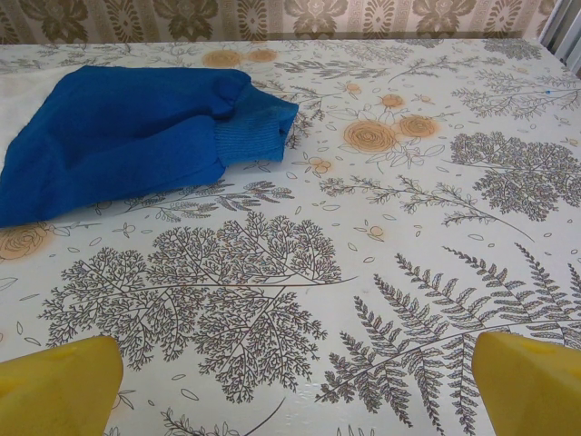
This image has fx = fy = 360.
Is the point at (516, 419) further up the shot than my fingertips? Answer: no
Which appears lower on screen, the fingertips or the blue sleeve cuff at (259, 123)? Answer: the fingertips
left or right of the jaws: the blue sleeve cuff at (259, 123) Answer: left
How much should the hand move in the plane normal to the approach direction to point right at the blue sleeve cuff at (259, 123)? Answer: 0.8 inches left and 1.2 inches up
